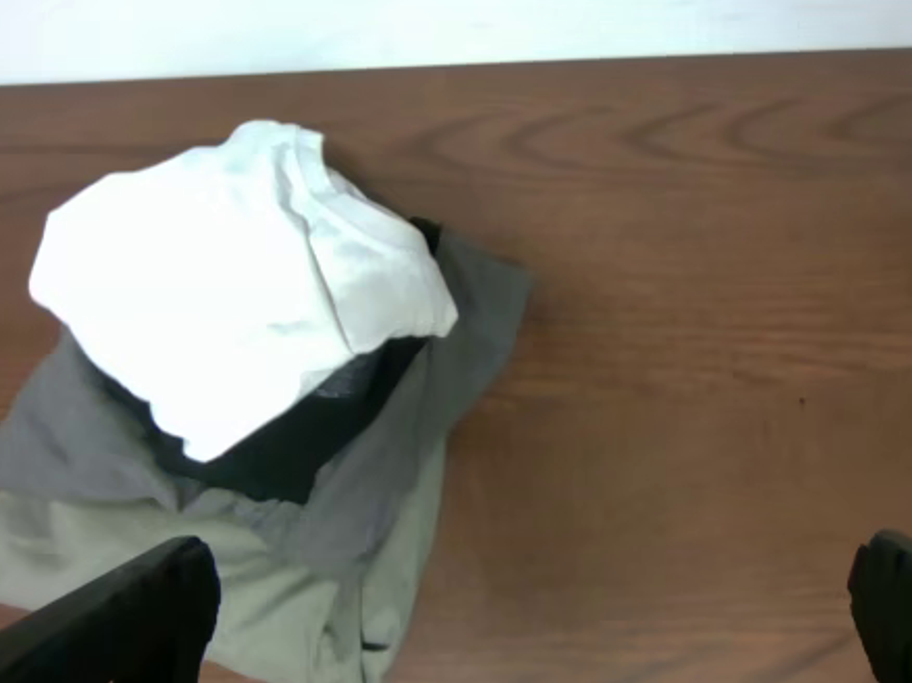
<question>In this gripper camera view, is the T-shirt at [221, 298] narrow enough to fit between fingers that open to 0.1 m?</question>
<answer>no</answer>
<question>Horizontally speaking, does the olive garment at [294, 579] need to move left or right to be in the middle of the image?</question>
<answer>right</answer>
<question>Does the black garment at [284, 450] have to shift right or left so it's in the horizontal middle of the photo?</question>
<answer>right</answer>
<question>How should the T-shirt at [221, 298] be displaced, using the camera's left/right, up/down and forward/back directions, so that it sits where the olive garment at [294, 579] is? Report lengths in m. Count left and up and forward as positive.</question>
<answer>(-0.030, -0.167, 0.029)</answer>
